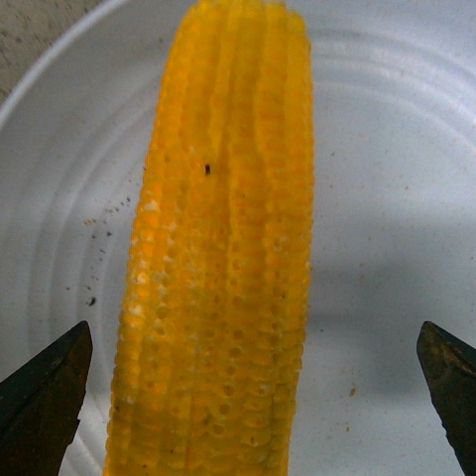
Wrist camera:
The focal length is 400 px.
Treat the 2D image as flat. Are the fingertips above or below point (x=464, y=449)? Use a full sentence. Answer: In the 2D image, the fingertips are above point (x=464, y=449).
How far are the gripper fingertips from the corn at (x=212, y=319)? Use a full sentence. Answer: The gap between the jaw tips and the corn is about 1.9 centimetres.
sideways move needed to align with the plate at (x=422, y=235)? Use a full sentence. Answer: The left/right displacement of the plate relative to the tool tip is 6.1 centimetres to the right.
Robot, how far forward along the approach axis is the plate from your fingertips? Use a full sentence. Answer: For the fingertips to be even with the plate, the arm must advance 3.8 centimetres.
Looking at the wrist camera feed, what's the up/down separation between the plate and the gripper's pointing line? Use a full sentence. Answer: The vertical component of the plate's offset from the gripper axis, in the wrist image, is 0.7 centimetres up.
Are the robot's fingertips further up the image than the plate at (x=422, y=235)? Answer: No.
